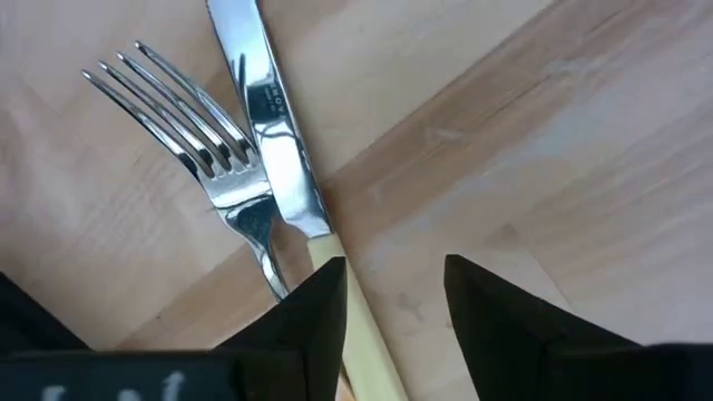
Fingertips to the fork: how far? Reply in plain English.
Estimated at 2.7 inches.
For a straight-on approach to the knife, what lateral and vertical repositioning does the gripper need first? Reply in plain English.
About 1.8 inches to the left and 2.7 inches up.
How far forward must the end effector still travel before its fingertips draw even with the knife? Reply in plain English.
Close to 0.9 inches.
